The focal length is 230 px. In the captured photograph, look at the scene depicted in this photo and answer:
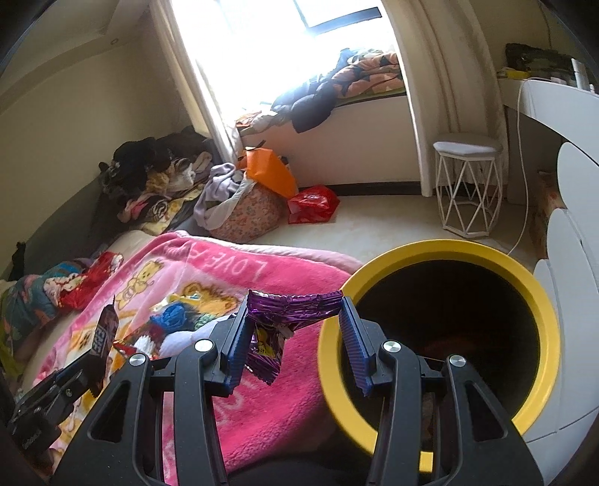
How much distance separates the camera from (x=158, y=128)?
2.044 meters

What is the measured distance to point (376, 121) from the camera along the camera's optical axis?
1163 mm

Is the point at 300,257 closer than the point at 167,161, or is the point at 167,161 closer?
the point at 300,257

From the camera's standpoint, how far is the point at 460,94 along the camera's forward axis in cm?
72.5

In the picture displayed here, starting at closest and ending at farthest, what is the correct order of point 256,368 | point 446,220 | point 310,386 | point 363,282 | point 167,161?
point 256,368, point 310,386, point 363,282, point 446,220, point 167,161

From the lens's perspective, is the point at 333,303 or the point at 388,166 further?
the point at 388,166

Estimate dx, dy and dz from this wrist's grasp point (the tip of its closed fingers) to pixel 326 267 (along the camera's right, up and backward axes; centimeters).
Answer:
(4.3, 0.3, -23.0)

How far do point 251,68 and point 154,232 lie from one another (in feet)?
6.028

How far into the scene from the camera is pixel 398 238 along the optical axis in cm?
110.0

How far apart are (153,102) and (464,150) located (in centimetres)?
295.6

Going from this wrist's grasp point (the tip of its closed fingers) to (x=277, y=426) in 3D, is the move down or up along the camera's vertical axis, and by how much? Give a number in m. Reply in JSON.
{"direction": "down", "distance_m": 0.148}

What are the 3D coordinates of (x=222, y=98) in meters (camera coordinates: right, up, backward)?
(-0.639, 1.238, -1.562)

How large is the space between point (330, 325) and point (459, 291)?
195 mm

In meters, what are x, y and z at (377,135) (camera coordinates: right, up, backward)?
(0.477, 0.666, -1.225)

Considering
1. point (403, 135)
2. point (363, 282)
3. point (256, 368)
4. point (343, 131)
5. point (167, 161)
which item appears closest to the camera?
point (256, 368)

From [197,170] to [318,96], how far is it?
1.104 meters

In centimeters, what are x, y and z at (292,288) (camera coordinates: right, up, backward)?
(-0.9, -6.4, -33.9)

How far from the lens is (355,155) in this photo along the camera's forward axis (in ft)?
4.578

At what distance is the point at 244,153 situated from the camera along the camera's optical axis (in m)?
1.585

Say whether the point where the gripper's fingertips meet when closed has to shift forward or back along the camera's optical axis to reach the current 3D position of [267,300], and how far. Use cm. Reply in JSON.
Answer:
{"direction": "back", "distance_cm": 2.4}

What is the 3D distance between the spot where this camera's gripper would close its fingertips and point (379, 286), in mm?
171

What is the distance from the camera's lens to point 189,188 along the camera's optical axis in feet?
5.405

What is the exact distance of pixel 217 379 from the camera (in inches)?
2.47

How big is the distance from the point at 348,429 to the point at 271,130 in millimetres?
1782

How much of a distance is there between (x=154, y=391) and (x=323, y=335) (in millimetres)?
177

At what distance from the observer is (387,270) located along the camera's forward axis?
27.2 cm

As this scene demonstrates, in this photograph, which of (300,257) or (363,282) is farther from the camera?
(300,257)
